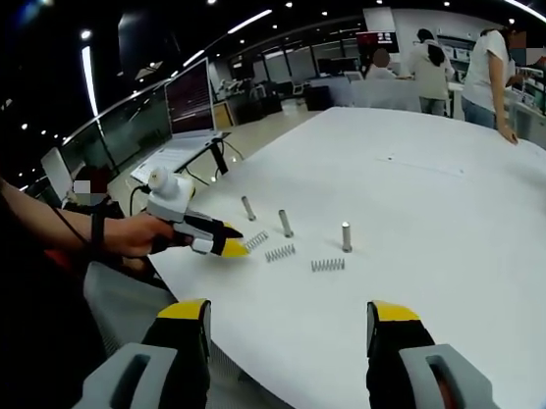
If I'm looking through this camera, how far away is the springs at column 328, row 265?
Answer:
Approximately 30.2 cm.
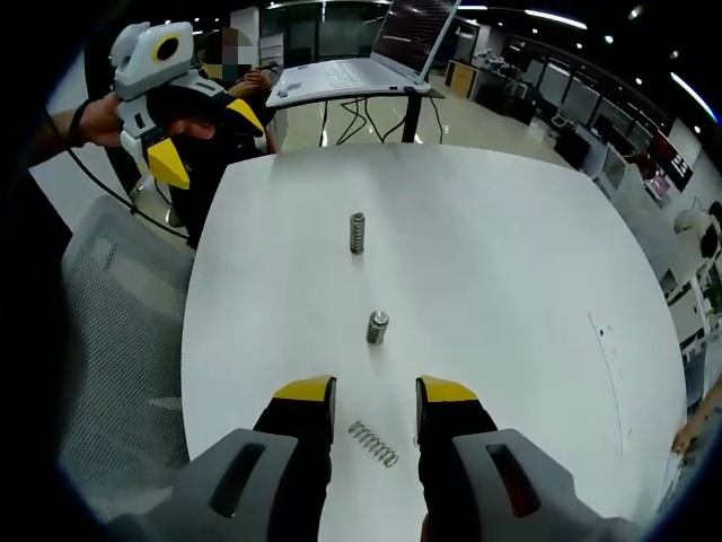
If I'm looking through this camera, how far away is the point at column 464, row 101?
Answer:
Approximately 339.3 cm.
